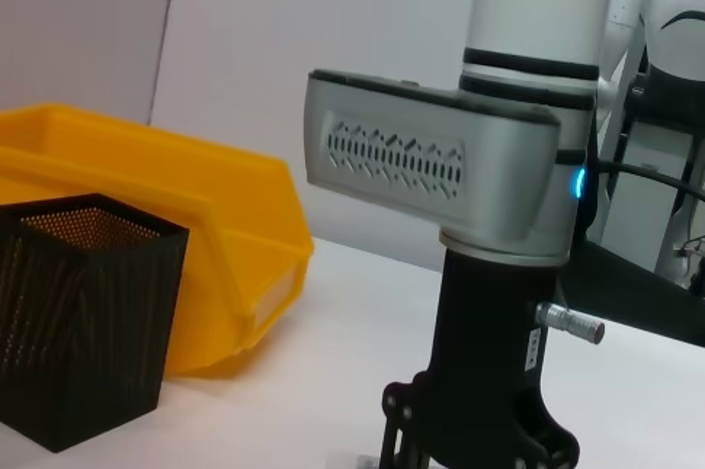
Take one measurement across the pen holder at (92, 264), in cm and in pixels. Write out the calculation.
Physical span ≈ 13.5 cm
Edge pixels: (93, 195), (93, 436)
Span in the image = 436 - 195 = 241 px
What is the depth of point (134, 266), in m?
0.458
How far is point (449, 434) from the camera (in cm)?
39.6
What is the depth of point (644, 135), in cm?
263.2
